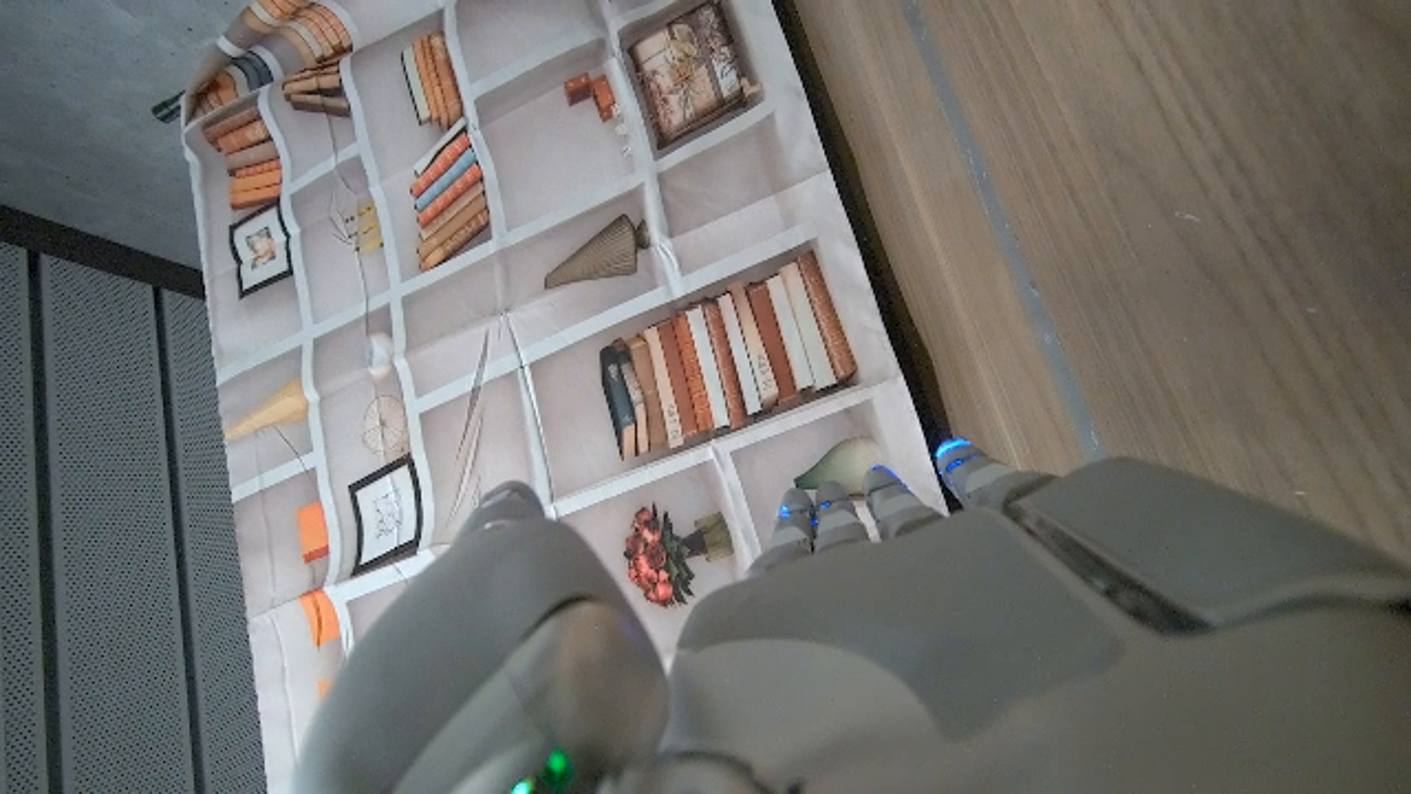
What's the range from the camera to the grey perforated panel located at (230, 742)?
Along the camera's viewing axis, the grey perforated panel located at (230, 742) is 96.5cm out.
